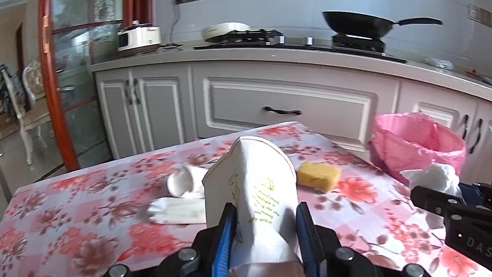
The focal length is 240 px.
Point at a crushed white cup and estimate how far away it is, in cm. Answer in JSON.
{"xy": [185, 184], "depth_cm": 33.2}
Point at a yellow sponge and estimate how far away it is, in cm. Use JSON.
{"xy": [317, 175], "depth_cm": 37.1}
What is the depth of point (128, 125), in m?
1.124
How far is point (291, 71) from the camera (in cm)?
71.1
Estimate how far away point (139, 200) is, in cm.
34.8
